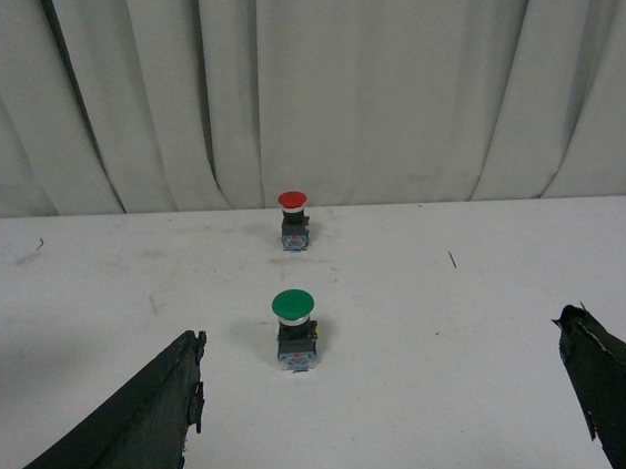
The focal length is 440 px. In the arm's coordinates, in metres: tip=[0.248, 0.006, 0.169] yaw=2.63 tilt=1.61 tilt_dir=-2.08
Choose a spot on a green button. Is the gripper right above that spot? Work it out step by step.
Green button: pixel (294, 305)
Going straight down, the gripper lands: below the image
Offset right in the image ≈ -0.045 m
Offset up in the image ≈ 0.249 m
Image right, in the arm's axes = (cos(yaw), sin(yaw)) = (cos(2.63), sin(2.63)) = (-0.872, 0.490)
Image up, in the arm's axes = (-sin(yaw), cos(yaw)) = (-0.490, -0.872)
Move = offset right · image right + offset up · image up = -0.045 · (-0.872, 0.490) + 0.249 · (-0.490, -0.872) = (-0.083, -0.239) m
Target = tip + move = (0.248, 0.006) + (-0.083, -0.239) = (0.165, -0.233) m
Length of the move = √((-0.083)² + (-0.239)²) = 0.253 m
Lined up (within 0.02 m)? 0.253 ≥ 0.02, so no
